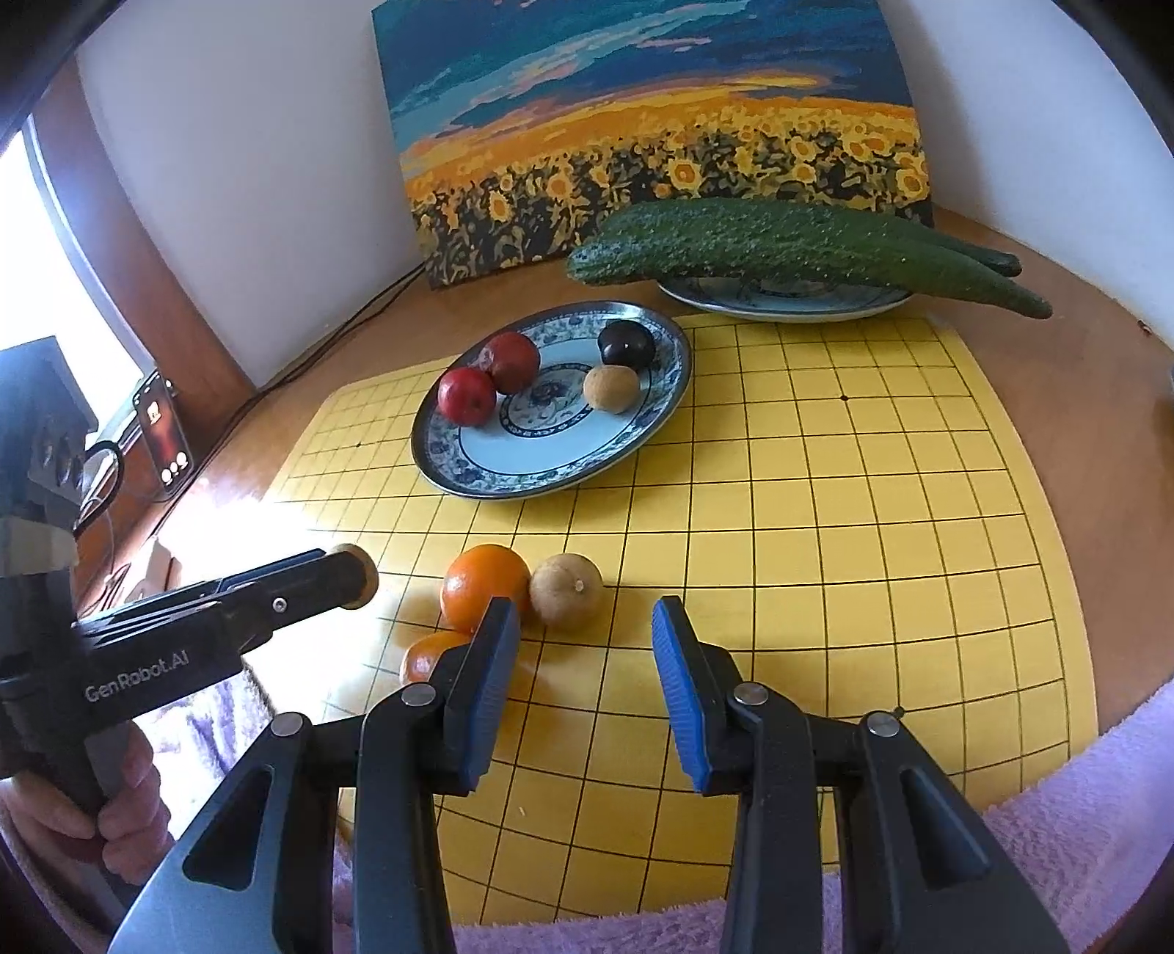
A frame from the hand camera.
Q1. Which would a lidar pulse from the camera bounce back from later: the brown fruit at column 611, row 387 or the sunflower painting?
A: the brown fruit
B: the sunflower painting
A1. B

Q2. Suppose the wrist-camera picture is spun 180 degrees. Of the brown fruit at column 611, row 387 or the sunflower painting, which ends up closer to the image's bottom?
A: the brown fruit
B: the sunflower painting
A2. B

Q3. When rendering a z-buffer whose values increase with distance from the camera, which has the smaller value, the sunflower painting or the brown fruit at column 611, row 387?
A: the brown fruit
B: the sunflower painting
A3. A

